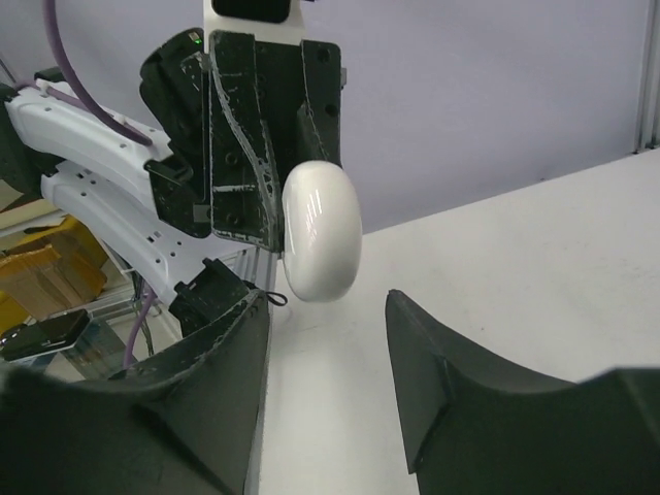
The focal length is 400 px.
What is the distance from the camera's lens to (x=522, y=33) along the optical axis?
2.085 ft

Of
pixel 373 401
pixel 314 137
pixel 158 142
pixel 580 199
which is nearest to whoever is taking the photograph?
pixel 314 137

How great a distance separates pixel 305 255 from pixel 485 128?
0.694 m

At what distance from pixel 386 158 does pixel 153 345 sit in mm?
578

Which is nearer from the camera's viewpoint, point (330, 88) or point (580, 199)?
point (330, 88)

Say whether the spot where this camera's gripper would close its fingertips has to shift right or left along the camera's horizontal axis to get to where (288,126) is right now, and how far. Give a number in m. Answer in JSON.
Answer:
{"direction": "left", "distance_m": 0.022}

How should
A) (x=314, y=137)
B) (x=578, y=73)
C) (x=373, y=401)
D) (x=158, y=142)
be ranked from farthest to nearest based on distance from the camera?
(x=578, y=73) > (x=373, y=401) > (x=158, y=142) > (x=314, y=137)

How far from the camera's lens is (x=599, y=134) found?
0.732 meters

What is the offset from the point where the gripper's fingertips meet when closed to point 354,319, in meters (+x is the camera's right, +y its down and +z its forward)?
(0.032, 0.077, 0.402)

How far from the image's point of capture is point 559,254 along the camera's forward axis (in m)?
0.538

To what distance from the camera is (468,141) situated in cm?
72.7

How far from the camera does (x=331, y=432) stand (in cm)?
41.8

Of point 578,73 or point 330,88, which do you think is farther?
point 578,73

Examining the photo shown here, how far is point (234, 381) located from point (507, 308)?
1.513ft

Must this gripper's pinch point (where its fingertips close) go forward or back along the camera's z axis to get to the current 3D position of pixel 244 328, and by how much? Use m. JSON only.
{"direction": "back", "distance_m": 0.045}

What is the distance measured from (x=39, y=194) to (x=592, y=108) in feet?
2.792

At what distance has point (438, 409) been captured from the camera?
3.06 inches

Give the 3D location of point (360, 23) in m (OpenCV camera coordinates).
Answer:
(0.045, -0.352, 0.617)

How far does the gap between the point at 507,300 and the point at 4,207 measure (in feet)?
6.501

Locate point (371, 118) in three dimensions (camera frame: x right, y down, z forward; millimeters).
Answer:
(70, -230, 696)

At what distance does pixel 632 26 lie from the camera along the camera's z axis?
0.638 m

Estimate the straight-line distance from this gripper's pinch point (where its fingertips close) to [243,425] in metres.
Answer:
0.058

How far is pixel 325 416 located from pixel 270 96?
0.348 meters

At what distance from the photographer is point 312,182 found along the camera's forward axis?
125 millimetres

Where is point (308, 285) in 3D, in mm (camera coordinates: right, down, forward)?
(-7, 11, 125)

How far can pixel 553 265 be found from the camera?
1.722 ft

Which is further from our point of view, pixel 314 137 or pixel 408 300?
pixel 314 137
